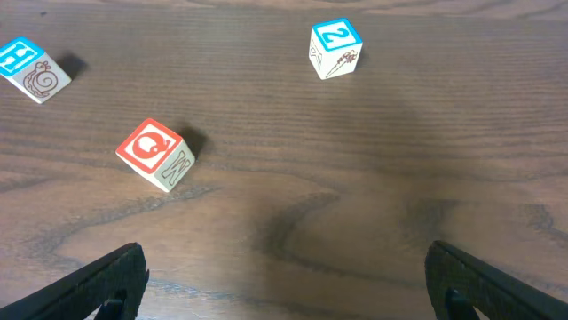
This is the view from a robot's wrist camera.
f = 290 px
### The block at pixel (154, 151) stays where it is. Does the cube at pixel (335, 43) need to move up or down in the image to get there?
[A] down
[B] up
A

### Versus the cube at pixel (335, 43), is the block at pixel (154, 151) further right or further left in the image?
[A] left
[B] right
A

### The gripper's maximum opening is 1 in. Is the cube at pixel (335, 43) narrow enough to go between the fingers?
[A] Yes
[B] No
B

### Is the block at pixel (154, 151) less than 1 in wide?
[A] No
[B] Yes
A

